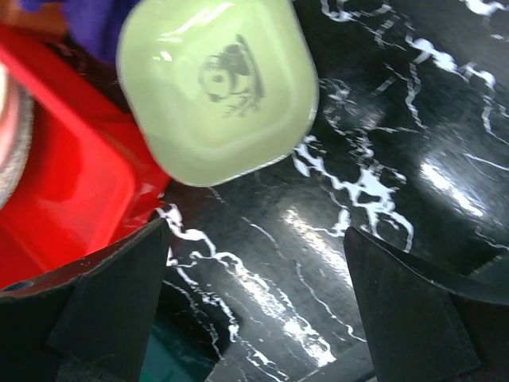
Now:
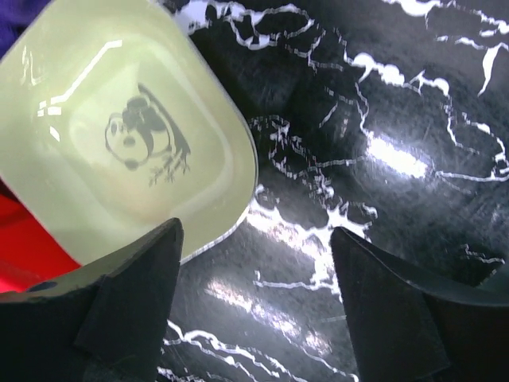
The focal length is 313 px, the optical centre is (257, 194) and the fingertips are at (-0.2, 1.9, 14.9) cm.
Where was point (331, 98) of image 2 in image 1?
[389, 73]
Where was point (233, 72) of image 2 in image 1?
[315, 37]
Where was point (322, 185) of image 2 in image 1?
[363, 145]
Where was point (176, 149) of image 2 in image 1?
[253, 91]
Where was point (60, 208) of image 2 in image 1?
[155, 117]
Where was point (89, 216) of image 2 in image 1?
[173, 130]
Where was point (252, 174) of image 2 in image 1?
[306, 123]
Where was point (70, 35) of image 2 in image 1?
out of view
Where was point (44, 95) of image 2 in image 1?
[167, 29]
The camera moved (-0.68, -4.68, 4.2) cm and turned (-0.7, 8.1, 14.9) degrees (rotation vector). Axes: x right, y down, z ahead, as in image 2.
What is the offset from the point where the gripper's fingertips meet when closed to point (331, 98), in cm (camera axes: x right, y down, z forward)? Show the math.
Match in image 1: (389, 73)
Lens distortion: small
With the camera's turn undone = (389, 73) rotated by (0.7, -8.1, -14.9) degrees = (306, 50)
Shift in y = 50 - 98 = -48 px
Pixels from centre = 50 - 194 = -144 px
Depth = (focal length · move down - pixels from centre · move ahead) / shift = (313 · (-4.68) - (-144) · 4.2) / (-48) = (-1464.84 - (-604.8)) / (-48) = -860.04 / (-48) = 17.9 cm
Right of the camera = (x - centre x) · depth / focal length = (331 - 257) · 17.9 / 313 = 4.2 cm
Down from the camera = (y - centre y) · depth / focal length = (98 - 194) · 17.9 / 313 = -5.5 cm
Offset = (right, down, depth) - fingertips = (4.2, -5.5, 17.9) - (-0.2, 1.9, 14.9) = (4.4, -7.4, 3.0) cm
Would closing now pinch that exact spot? no
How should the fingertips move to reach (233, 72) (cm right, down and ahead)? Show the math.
Match in image 1: (315, 37)
Lens distortion: small
With the camera's turn undone = (315, 37) rotated by (0.7, -8.1, -14.9) degrees = (228, 29)
Shift in y = 29 - 72 = -43 px
Pixels from centre = 29 - 194 = -165 px
Depth = (focal length · move down - pixels from centre · move ahead) / shift = (313 · (-4.68) - (-165) · 4.2) / (-43) = (-1464.84 - (-693)) / (-43) = -771.84 / (-43) = 17.9 cm
Right of the camera = (x - centre x) · depth / focal length = (233 - 257) · 17.9 / 313 = -1.4 cm
Down from the camera = (y - centre y) · depth / focal length = (72 - 194) · 17.9 / 313 = -7.0 cm
Offset = (right, down, depth) - fingertips = (-1.4, -7.0, 17.9) - (-0.2, 1.9, 14.9) = (-1.2, -8.9, 3.0) cm
Would closing now pinch that exact spot? no
